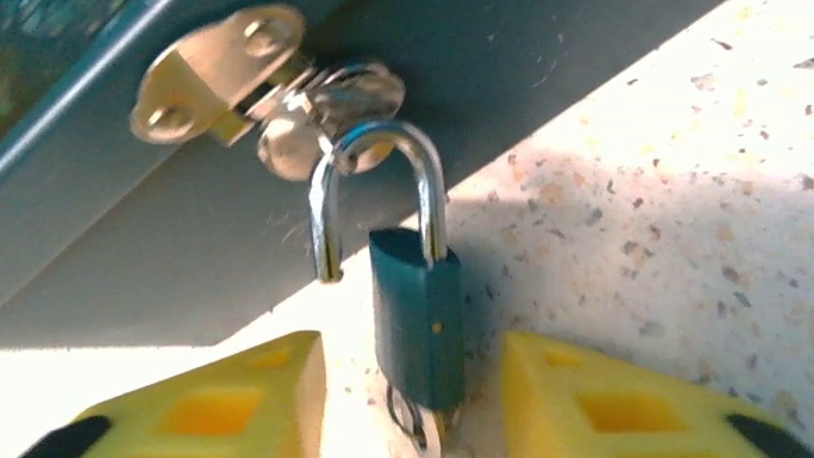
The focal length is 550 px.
Question: Which lies at a greater distance from the gripper's fingertips, the hasp near column 214, row 73 or the key near column 424, row 427?
Answer: the hasp

Question: Which side of the hasp near column 214, row 73 is the padlock near column 417, row 303 on in the image, left or right?
Answer: right

Question: Within the camera frame, is the padlock near column 417, row 303 situated up or down from the hasp near column 214, row 73?
Answer: down

